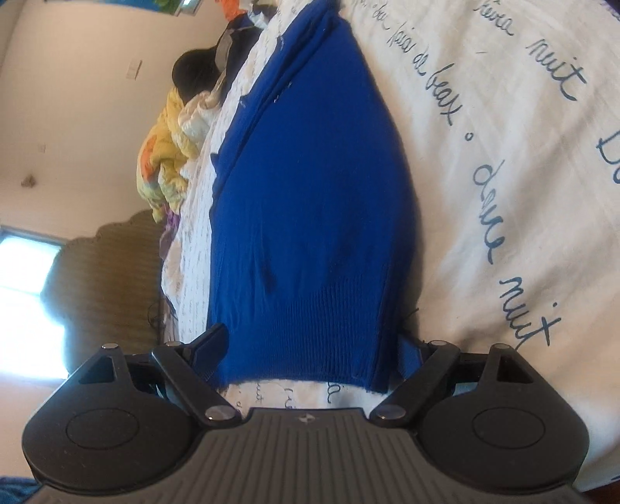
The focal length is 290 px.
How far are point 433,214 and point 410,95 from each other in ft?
0.281

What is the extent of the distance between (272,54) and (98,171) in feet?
7.848

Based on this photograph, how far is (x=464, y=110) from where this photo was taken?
0.401 feet

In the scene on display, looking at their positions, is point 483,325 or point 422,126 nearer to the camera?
point 483,325

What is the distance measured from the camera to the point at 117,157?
6.560ft

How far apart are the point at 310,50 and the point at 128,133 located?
2.355m

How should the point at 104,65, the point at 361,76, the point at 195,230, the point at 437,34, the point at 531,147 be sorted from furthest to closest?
the point at 104,65
the point at 195,230
the point at 361,76
the point at 437,34
the point at 531,147

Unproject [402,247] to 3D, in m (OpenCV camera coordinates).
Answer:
(0.050, -0.006, 0.147)

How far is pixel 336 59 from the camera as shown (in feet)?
0.794

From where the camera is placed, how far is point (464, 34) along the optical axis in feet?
0.385

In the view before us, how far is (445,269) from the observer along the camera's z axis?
0.420ft

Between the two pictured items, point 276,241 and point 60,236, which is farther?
point 60,236

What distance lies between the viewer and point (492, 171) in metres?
0.108

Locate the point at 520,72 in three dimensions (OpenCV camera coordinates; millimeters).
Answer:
(104, -91, 90)

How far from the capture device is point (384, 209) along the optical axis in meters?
0.164

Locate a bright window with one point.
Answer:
[27, 302]

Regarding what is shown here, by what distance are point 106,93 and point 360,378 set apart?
2.646 metres

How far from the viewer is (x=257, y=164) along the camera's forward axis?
0.369 metres

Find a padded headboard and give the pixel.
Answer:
(105, 287)
